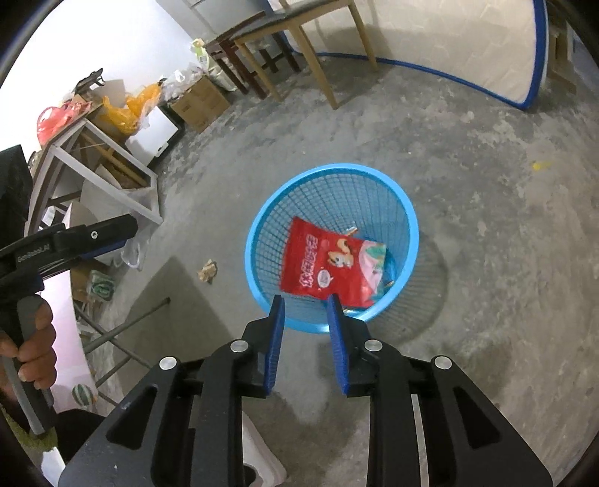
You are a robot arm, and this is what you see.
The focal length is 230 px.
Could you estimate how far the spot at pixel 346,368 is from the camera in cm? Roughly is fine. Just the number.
7
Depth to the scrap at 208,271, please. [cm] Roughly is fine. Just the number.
67
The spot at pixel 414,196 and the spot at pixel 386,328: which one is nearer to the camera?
spot at pixel 386,328
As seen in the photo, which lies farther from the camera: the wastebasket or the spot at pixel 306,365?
spot at pixel 306,365
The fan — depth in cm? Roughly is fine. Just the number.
Not in frame.
